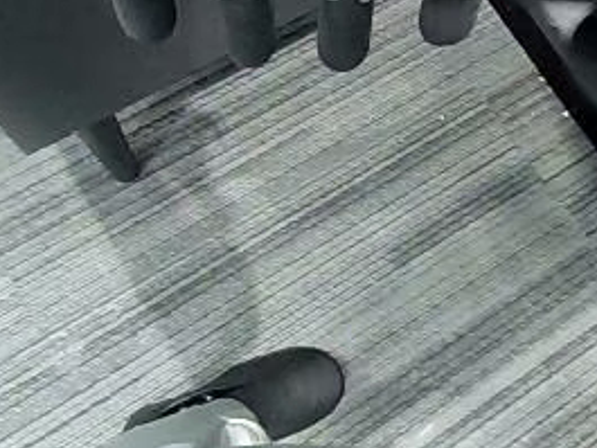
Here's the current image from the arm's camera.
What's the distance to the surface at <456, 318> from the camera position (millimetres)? 620
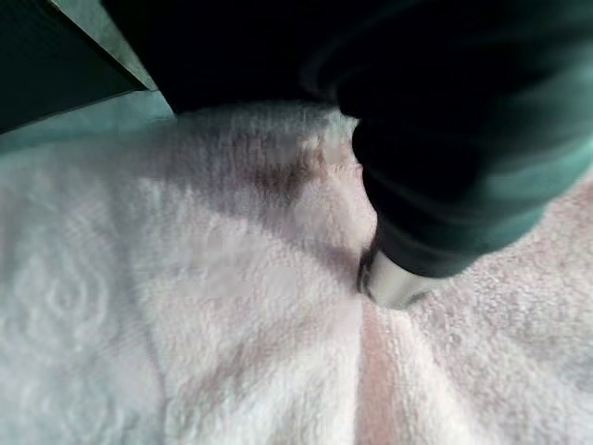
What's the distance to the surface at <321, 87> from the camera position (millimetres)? 71
